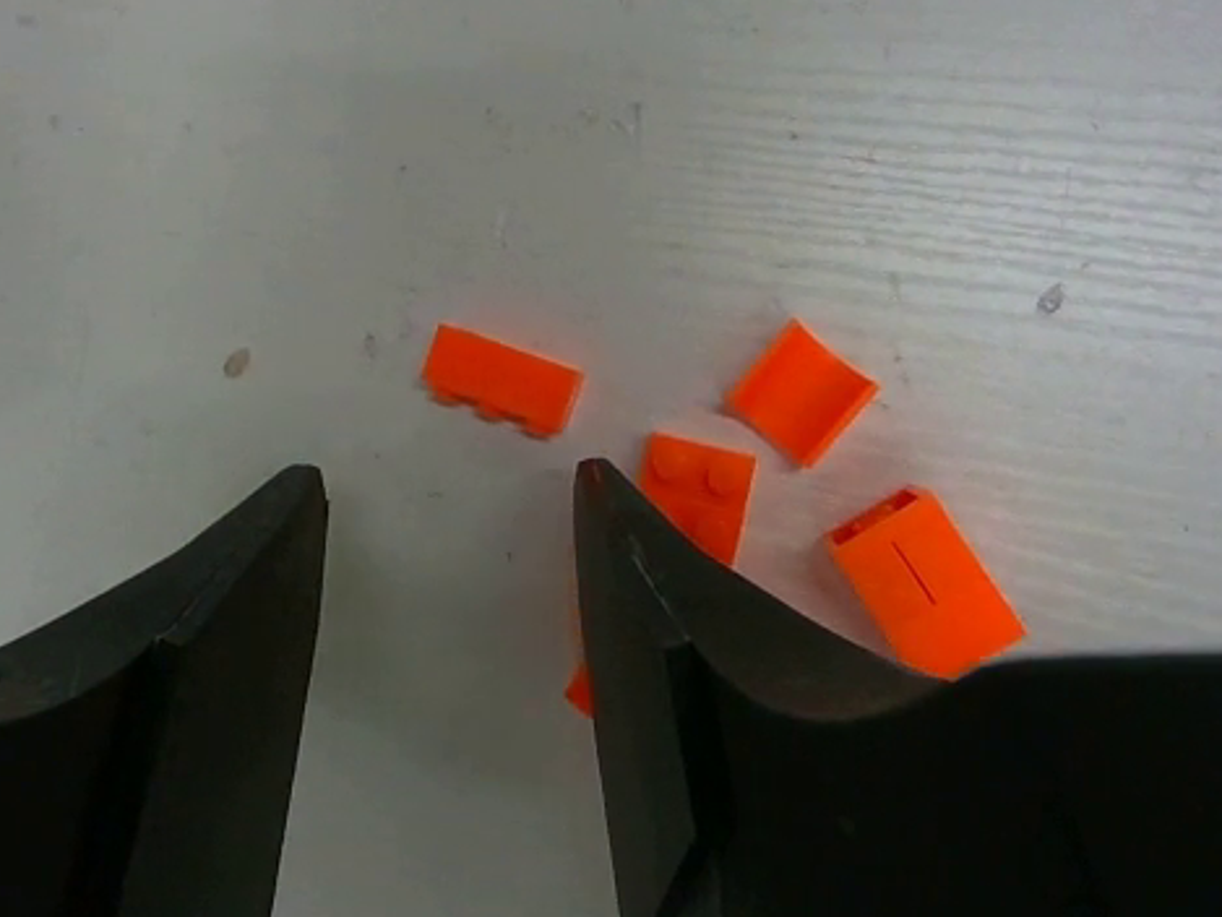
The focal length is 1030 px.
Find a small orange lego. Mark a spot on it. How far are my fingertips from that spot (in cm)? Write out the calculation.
Where the fingertips would meet: pixel (448, 484), depth ≈ 14.9 cm
Small orange lego: pixel (944, 618), depth ≈ 13.8 cm
Ahead = object depth − fingertip depth = 13.8 − 14.9 = -1.1 cm
Right of the fingertips ≈ 6.7 cm
Down from the fingertips ≈ 1.7 cm
Total distance = √(ahead² + right² + down²) = √((-1.1)² + 6.7² + 1.7²) = 7.0 cm
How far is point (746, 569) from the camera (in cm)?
15.8
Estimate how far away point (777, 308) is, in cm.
15.9
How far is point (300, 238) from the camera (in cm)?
17.8
